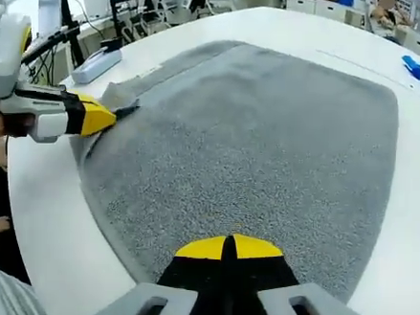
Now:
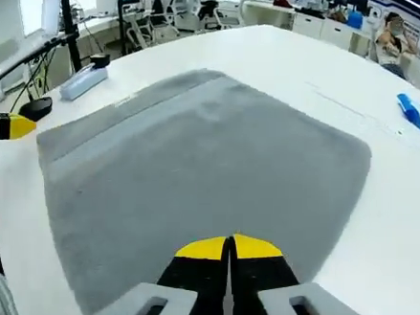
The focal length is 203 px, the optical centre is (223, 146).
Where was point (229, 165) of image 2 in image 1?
[277, 110]
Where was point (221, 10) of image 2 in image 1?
[212, 0]
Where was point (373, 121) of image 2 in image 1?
[387, 76]
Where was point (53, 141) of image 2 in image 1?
hidden
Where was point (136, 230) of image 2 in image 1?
[198, 179]
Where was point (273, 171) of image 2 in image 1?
[319, 113]
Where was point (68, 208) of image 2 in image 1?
[105, 175]
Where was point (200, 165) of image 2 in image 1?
[250, 112]
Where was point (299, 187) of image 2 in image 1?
[346, 124]
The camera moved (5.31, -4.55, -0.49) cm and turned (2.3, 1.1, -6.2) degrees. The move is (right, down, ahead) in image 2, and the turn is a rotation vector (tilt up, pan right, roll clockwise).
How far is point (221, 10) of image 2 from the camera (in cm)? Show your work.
Same point in image 1: (212, 0)
Lens distortion: too large to triangulate
Depth ≈ 267.1 cm
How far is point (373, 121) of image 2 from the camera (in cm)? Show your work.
Same point in image 1: (387, 76)
Lens distortion: too large to triangulate
Depth ≈ 31.3 cm
